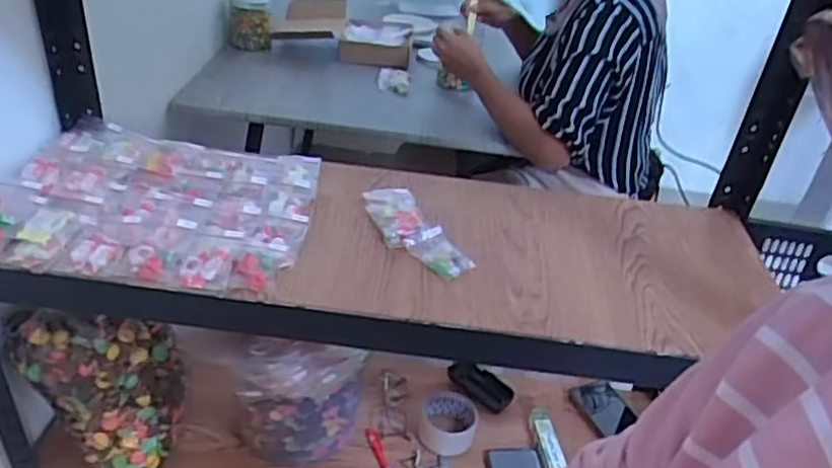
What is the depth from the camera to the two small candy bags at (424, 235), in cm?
80.0
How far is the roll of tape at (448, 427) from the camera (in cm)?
102.6
